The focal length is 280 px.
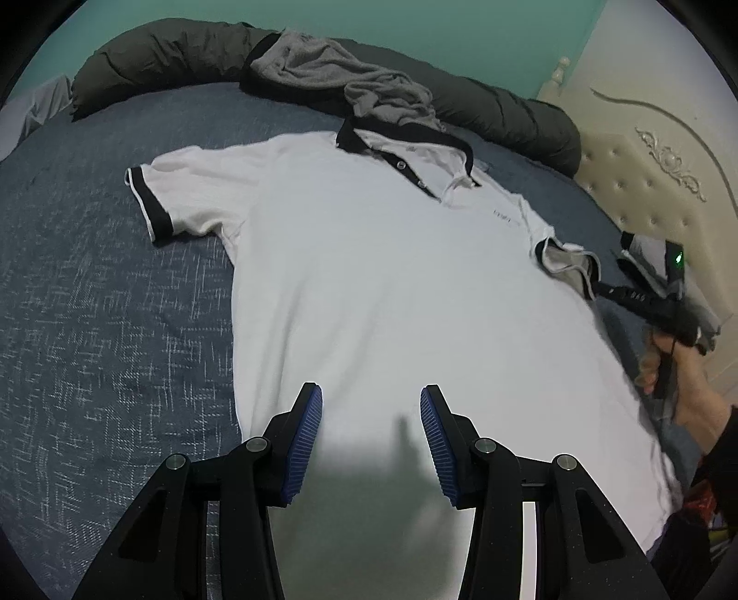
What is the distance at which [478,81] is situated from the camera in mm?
721

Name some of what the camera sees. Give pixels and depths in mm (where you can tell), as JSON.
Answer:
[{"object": "blue patterned bedspread", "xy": [105, 315]}, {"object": "spread sleeve", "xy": [152, 203], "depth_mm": 179}]

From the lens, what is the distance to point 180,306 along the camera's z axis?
0.153m

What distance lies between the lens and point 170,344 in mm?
138

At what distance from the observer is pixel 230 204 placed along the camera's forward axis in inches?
8.26

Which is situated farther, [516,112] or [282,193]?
[516,112]

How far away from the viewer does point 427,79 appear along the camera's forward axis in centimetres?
61.9

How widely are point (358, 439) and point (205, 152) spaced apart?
0.320 meters

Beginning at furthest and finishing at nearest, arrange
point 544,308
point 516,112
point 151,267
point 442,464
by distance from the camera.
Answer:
point 516,112, point 544,308, point 151,267, point 442,464

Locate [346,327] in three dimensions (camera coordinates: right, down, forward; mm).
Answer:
(-14, 7, 182)

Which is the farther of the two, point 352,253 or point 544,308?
point 544,308

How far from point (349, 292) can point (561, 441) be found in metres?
0.206

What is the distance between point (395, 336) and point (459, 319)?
0.200 feet

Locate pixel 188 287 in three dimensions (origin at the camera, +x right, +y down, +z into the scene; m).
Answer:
(-0.119, -0.018, 0.162)

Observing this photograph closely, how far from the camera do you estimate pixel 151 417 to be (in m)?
0.111

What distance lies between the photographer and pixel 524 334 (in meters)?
0.235

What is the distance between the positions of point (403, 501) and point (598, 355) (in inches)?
11.57

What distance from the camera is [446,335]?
205mm
